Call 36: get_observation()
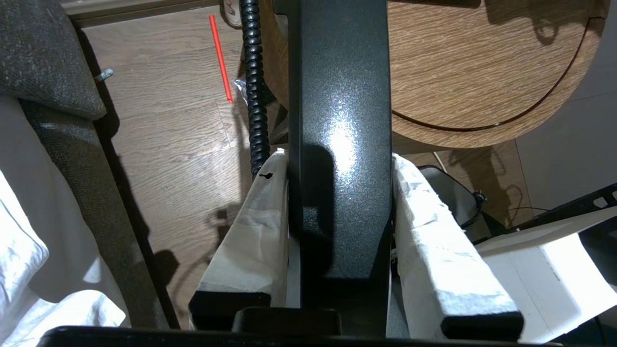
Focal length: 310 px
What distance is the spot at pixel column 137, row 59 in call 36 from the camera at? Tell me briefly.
Around 775 millimetres.

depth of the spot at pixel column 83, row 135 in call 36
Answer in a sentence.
It's roughly 572 millimetres from the lens.

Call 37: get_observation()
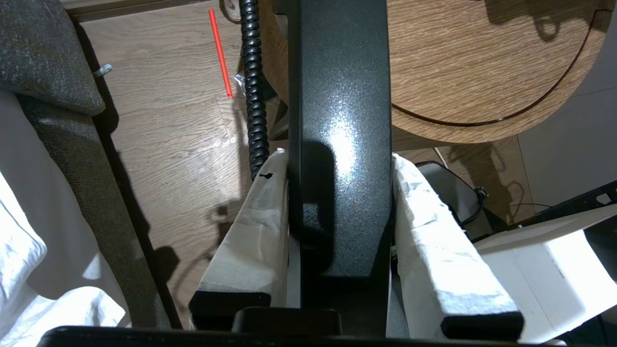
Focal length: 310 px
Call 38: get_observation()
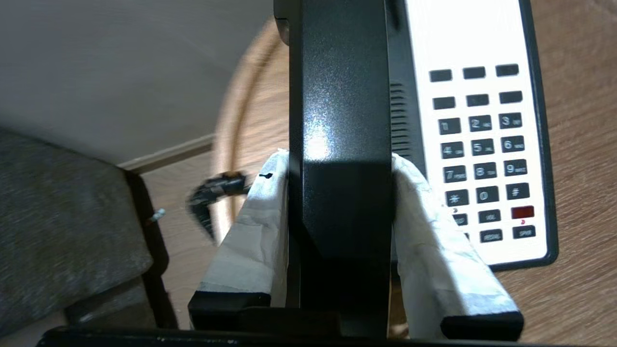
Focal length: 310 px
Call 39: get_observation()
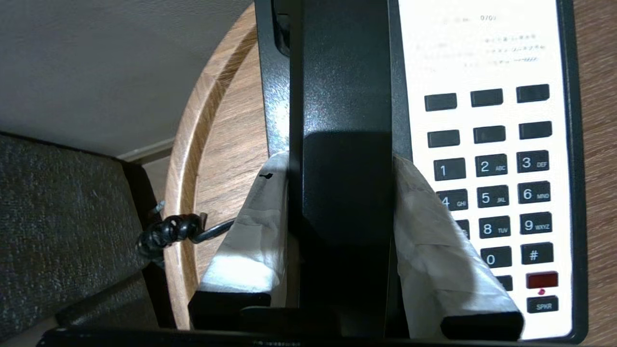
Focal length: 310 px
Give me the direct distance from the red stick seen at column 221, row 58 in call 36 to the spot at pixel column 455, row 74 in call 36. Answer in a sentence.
That's roughly 674 millimetres.

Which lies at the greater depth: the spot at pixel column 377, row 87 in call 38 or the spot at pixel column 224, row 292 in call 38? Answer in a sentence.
That would be the spot at pixel column 377, row 87 in call 38.

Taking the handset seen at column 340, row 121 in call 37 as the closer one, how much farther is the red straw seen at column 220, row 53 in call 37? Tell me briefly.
Around 698 millimetres deeper.

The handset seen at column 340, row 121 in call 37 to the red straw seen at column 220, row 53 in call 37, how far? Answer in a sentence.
The distance is about 799 millimetres.

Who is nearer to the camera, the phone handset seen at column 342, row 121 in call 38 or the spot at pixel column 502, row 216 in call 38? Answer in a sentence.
Pretty sure it's the phone handset seen at column 342, row 121 in call 38.

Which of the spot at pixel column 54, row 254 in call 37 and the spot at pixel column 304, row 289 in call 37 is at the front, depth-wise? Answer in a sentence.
I'd say the spot at pixel column 304, row 289 in call 37.

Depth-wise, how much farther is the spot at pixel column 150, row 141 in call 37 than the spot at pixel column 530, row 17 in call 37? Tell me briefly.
Close to 460 millimetres.

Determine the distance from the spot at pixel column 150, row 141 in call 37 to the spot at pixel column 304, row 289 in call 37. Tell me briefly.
~775 millimetres

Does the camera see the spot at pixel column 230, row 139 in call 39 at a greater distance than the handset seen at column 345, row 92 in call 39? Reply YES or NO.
YES

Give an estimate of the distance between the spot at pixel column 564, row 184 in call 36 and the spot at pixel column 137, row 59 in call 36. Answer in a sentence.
It's about 1257 millimetres.

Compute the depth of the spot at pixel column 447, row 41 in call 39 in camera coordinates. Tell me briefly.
Around 143 millimetres.

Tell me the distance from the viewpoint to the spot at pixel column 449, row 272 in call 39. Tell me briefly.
About 76 millimetres.

